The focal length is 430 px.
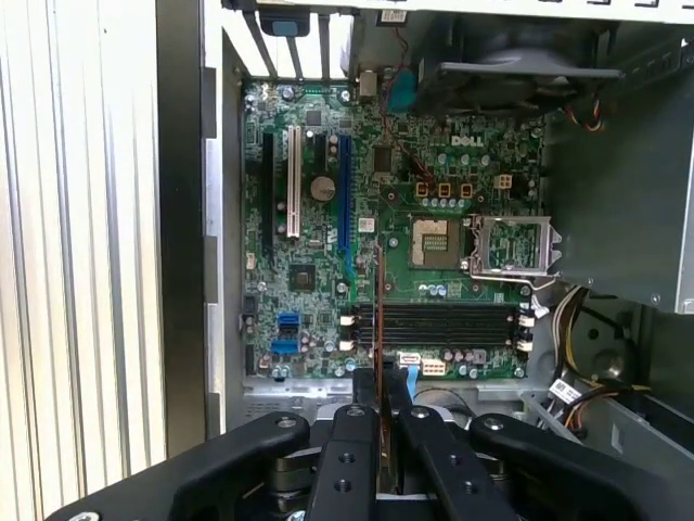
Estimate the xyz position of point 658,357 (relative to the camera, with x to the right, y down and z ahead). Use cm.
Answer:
(26.3, 7.8, 35.9)

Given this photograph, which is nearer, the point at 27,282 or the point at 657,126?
the point at 657,126

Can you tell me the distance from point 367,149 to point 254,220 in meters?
0.11

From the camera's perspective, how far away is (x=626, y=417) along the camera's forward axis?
0.31 m

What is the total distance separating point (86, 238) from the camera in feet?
1.19

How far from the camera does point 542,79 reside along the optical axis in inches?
8.69

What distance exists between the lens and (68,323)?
0.37m

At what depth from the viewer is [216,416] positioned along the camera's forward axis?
0.697 feet

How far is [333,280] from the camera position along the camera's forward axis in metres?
0.36

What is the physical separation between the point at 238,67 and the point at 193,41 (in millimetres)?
137

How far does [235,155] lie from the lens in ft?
1.08

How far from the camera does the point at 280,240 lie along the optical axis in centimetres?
35.2

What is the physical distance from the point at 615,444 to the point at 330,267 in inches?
10.21

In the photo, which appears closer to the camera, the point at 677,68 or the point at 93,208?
the point at 677,68

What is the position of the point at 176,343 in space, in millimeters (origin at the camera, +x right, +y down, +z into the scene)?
(-80, 36, 199)

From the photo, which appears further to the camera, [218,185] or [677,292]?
[677,292]

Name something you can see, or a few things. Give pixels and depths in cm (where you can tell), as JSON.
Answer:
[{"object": "ram", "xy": [380, 310]}, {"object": "black memory sockets", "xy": [440, 326], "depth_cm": 36.1}]

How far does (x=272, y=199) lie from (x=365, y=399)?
0.767 feet
